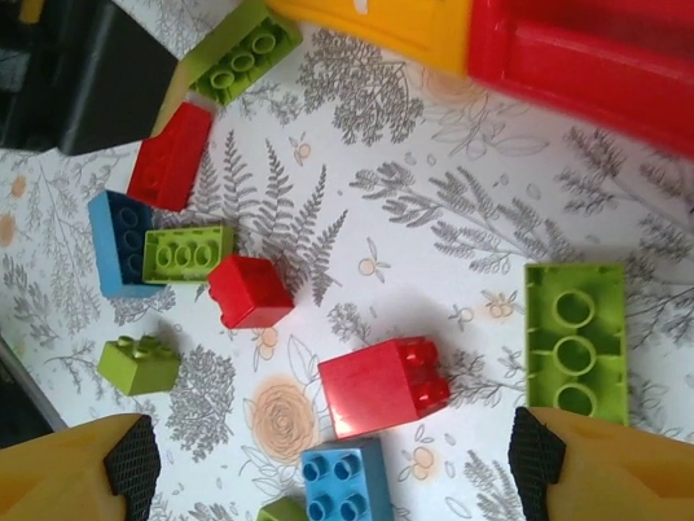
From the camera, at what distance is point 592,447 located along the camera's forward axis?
0.075 meters

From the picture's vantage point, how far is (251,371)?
0.890 ft

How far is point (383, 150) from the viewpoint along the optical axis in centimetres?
24.4

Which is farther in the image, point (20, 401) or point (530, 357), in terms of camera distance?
point (20, 401)

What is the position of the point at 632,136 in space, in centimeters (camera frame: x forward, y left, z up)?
(16.7, -9.4, 4.1)

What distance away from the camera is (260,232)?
0.908 feet

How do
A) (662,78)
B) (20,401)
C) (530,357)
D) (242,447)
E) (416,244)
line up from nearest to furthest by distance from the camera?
(662,78) < (530,357) < (416,244) < (242,447) < (20,401)

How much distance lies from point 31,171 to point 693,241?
44.9 centimetres

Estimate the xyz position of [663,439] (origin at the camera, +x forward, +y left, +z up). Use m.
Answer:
(0.078, -0.047, -0.027)

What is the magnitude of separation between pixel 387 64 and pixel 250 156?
0.093 metres

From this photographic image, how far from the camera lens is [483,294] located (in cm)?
21.5

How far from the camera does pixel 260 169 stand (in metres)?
0.282

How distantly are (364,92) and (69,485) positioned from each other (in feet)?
0.734

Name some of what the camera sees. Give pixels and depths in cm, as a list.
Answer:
- red brick (382, 385): 19.9 cm

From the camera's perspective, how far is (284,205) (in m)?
0.271

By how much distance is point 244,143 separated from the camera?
0.951 ft

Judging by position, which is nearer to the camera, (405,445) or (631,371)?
(631,371)

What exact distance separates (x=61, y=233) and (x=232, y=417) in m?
0.212
